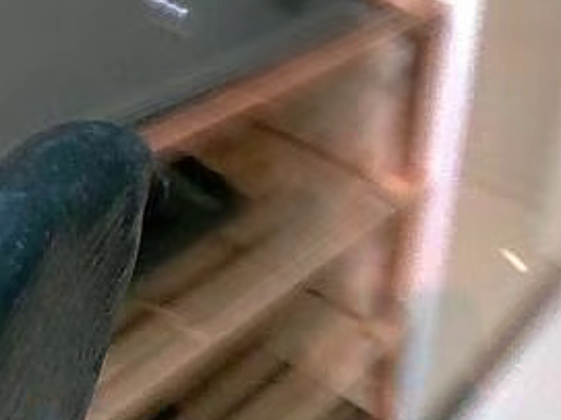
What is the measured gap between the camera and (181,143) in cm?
51.6

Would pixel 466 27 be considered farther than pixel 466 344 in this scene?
No

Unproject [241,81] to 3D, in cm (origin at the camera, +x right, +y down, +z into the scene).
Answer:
(-2.7, -8.7, 55.8)

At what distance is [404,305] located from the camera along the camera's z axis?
34.41 inches

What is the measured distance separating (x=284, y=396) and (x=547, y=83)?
0.43 metres

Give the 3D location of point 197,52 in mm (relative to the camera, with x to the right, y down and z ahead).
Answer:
(-52, -99, 514)

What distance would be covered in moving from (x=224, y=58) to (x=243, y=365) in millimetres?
395

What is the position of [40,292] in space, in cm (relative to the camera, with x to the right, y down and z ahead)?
(-1.9, 0.6, 7.1)

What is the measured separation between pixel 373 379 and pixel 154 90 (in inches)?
20.33

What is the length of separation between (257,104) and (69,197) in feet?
1.59

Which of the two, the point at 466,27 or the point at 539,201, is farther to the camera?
the point at 539,201

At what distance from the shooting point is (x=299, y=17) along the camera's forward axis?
0.58 metres

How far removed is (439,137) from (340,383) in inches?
10.60

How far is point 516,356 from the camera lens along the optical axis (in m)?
1.13

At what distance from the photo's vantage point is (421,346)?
2.998ft

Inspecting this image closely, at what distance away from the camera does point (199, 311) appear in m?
0.66

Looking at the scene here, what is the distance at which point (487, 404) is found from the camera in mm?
1070

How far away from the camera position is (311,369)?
85.8 centimetres

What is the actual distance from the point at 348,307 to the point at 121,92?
462 millimetres

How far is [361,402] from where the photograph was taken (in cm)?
93.2
